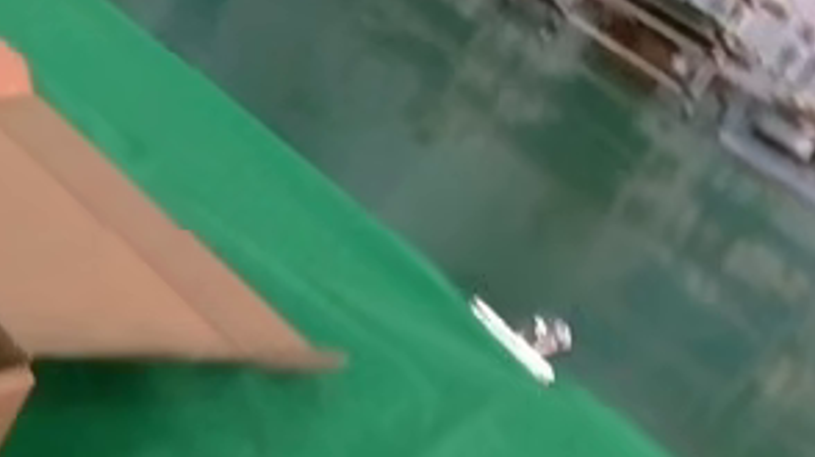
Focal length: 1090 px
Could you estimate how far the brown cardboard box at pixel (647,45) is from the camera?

5034 mm

